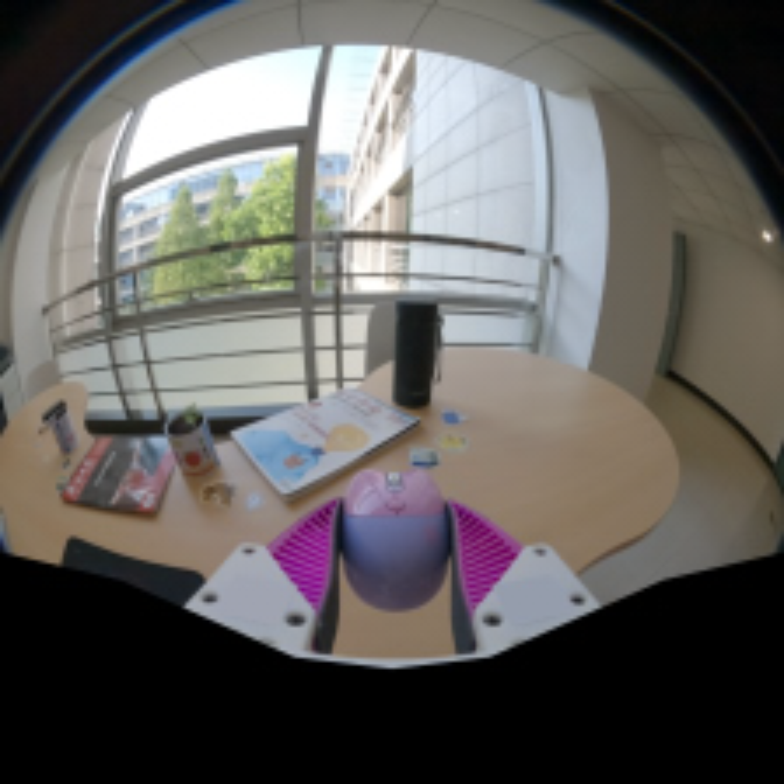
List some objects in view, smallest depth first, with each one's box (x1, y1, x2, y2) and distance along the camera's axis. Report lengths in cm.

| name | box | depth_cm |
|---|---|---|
| potted plant cup | [164, 402, 220, 476] | 36.5 |
| small colorful sticker | [200, 483, 234, 508] | 36.6 |
| small colorful sticker | [410, 448, 438, 469] | 48.2 |
| small colorful sticker | [434, 434, 469, 452] | 52.0 |
| black cylindrical speaker | [392, 301, 441, 410] | 55.9 |

